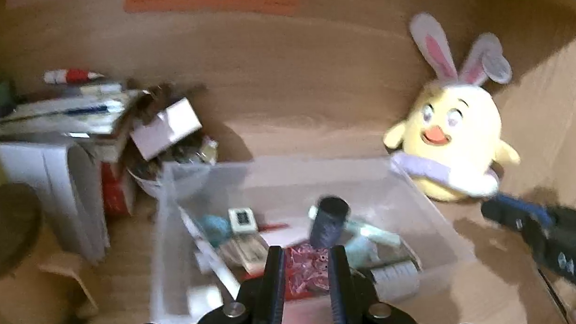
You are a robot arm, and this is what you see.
Along its longest axis, the dark cylinder measures 1.8in.
Measured across, the dark cylinder comes to 1.0in.
From the viewpoint of this photo, the dark cylinder is 8.6in away.
